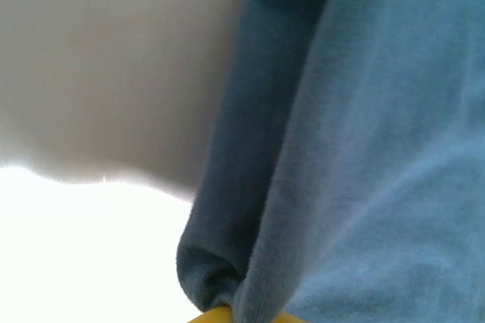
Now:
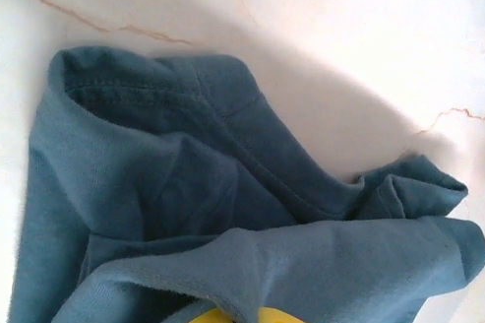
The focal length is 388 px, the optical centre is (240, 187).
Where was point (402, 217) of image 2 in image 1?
out of view
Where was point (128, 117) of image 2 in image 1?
out of view
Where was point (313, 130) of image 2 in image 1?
out of view
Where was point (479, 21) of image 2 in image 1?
out of view
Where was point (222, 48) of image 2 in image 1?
out of view
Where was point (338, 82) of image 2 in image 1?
out of view
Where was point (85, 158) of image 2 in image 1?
out of view
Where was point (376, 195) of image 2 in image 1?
out of view
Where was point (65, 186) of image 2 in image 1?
out of view
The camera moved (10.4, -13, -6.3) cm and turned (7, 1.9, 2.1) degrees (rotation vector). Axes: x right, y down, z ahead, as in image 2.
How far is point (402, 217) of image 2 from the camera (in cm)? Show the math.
In image 1: out of view, so can't triangulate
Depth ≈ 20.7 cm
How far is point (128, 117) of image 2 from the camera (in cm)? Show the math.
In image 1: out of view, so can't triangulate
Depth ≈ 13.8 cm
